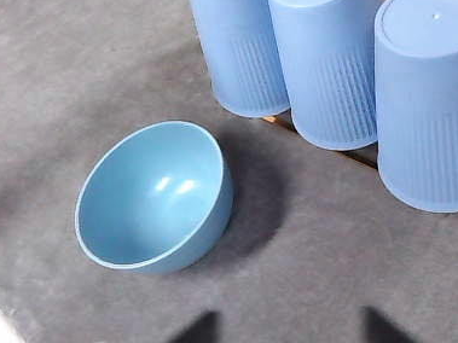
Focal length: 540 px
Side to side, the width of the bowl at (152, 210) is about 118 millimeters.
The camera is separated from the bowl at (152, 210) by 437 millimeters.
